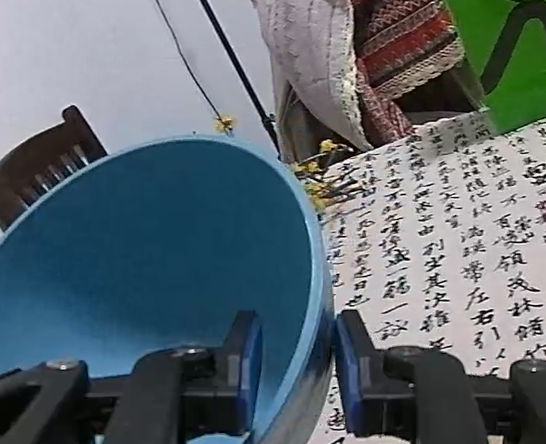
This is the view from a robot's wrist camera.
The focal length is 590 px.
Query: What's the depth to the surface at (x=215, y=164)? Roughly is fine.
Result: 19 cm
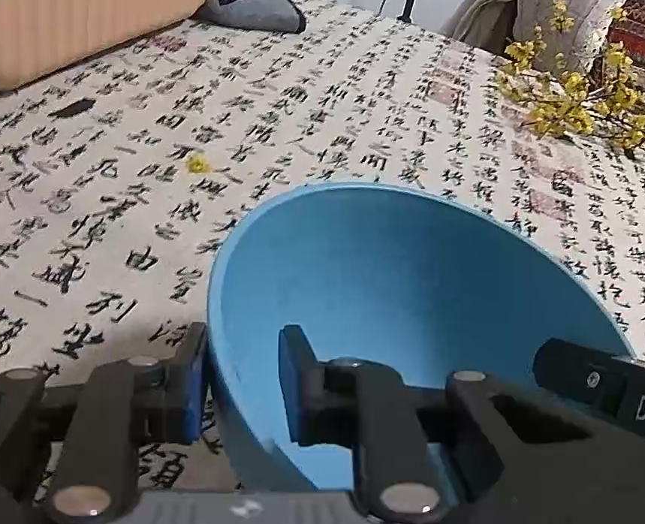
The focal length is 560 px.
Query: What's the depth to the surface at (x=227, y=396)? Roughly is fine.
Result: 12 cm
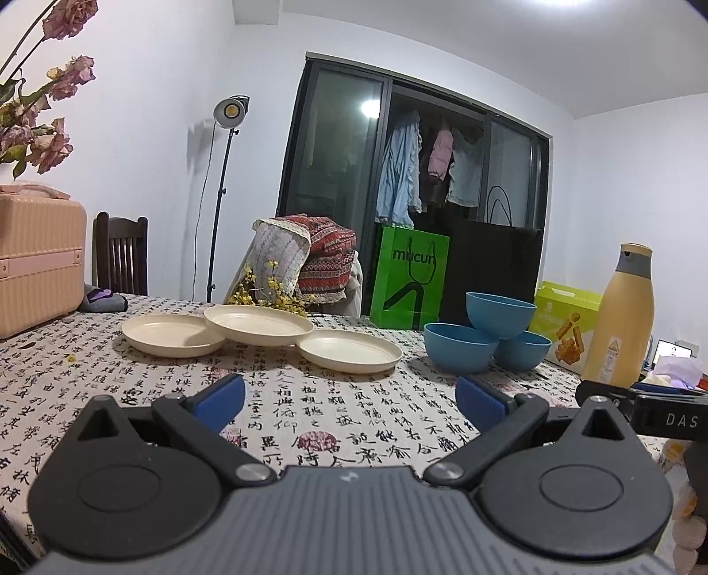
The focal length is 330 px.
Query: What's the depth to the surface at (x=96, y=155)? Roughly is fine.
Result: 75 cm
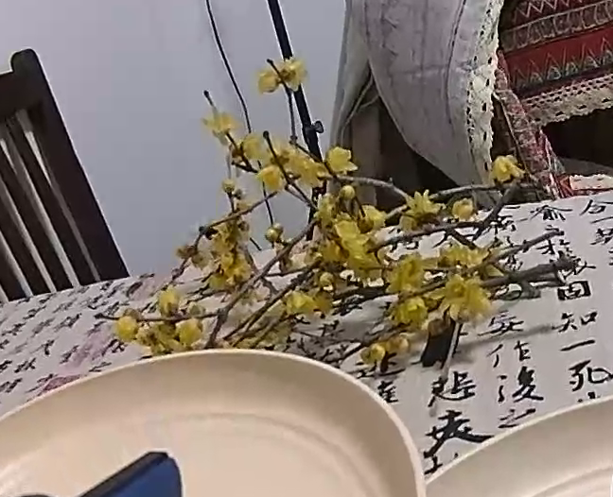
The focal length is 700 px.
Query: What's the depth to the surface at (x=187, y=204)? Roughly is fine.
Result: 157 cm
